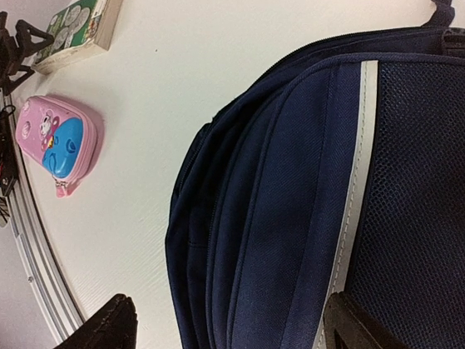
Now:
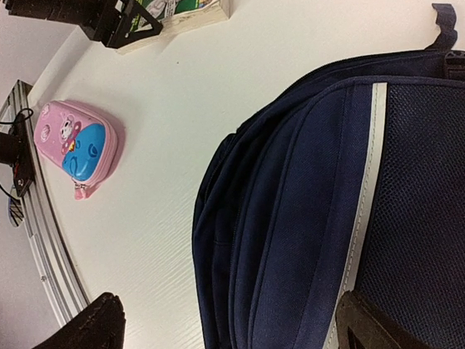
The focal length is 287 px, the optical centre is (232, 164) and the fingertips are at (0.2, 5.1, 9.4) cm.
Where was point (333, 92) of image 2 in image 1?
[316, 72]
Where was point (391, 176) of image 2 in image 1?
[384, 168]
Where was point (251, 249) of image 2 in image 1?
[227, 252]
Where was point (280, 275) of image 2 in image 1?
[258, 283]
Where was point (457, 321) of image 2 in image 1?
[459, 332]
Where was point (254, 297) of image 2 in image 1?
[231, 306]
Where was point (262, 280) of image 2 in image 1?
[238, 288]
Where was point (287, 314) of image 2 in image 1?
[268, 326]
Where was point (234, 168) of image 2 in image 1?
[208, 162]
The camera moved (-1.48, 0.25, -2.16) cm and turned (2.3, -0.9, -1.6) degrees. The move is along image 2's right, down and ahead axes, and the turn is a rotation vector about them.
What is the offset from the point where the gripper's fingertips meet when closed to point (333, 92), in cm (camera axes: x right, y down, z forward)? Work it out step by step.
Same point in image 1: (316, 72)
Lens distortion: too large to triangulate
Depth by eye ≈ 17.7 cm
Right of the camera ≈ 6.7 cm
Down from the camera ≈ -4.8 cm
Offset = (right, down, depth) − fingertips = (6.7, -4.8, 17.7) − (0.2, 5.1, 9.4) = (6.5, -9.9, 8.3) cm
Would the fingertips close on that exact spot? no
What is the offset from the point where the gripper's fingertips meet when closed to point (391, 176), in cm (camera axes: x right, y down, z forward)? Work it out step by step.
Same point in image 1: (384, 168)
Lens distortion: too large to triangulate
Depth by eye ≈ 14.8 cm
Right of the camera ≈ 9.1 cm
Down from the camera ≈ 0.7 cm
Offset = (right, down, depth) − fingertips = (9.1, 0.7, 14.8) − (0.2, 5.1, 9.4) = (8.9, -4.4, 5.4) cm
Would the fingertips close on that exact spot? no
